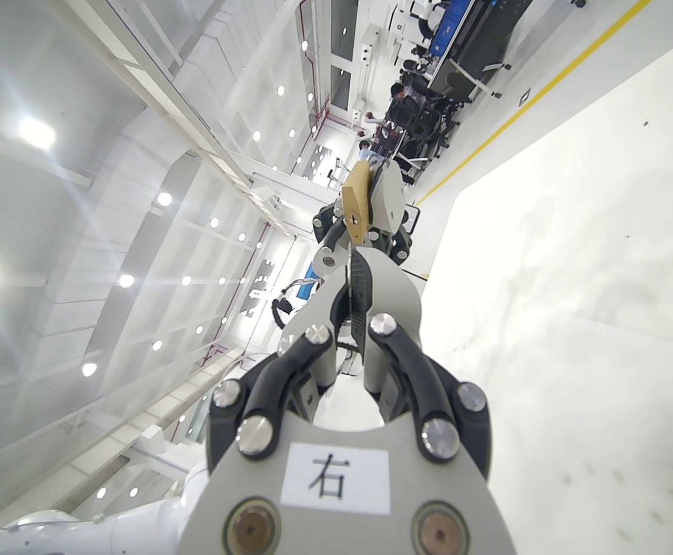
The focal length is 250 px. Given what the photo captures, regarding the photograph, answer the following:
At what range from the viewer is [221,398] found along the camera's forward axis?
0.223 ft

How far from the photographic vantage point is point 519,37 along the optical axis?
2.220m

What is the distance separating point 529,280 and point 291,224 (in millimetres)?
6339

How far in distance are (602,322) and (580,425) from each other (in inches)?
3.31

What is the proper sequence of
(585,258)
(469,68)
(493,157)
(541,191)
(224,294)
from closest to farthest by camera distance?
(585,258), (541,191), (493,157), (469,68), (224,294)

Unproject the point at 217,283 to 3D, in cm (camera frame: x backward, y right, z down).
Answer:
(-572.5, -259.5, 56.2)

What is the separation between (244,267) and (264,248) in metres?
0.692

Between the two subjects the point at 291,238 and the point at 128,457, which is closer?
the point at 128,457

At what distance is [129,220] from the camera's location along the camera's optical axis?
3.211m

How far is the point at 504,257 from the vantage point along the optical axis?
0.352 m

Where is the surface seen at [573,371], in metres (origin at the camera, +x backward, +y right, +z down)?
(-0.197, 0.208, 0.098)

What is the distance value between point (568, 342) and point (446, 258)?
1.121 feet

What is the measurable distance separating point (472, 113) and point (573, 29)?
144.4 cm

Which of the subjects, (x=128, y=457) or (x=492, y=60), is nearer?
(x=492, y=60)

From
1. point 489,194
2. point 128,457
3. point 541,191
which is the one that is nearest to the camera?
point 541,191

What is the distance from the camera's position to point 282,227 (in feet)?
20.566

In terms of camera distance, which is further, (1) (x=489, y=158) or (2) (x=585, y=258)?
(1) (x=489, y=158)

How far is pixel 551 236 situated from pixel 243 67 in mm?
5050

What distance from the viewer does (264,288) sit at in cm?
636.0

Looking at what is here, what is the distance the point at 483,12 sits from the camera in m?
1.757

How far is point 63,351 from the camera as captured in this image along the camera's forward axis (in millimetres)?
2887

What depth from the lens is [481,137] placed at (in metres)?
2.310

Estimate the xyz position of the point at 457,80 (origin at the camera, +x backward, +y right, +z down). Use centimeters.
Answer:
(-255.2, 132.2, -185.4)
